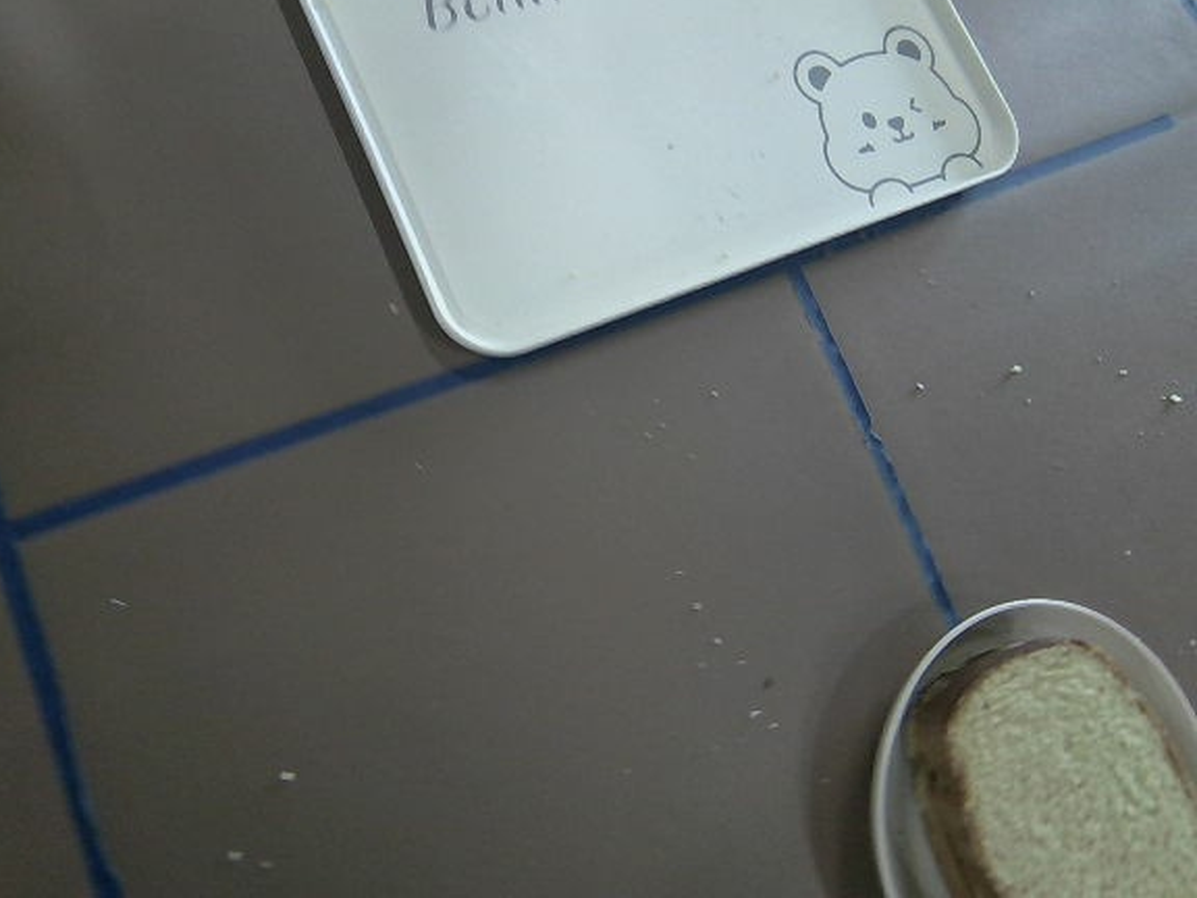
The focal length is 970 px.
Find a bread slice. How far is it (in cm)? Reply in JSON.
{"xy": [1052, 784], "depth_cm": 42.8}
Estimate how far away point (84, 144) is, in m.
0.438
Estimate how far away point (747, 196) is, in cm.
52.4
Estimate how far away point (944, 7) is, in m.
0.596
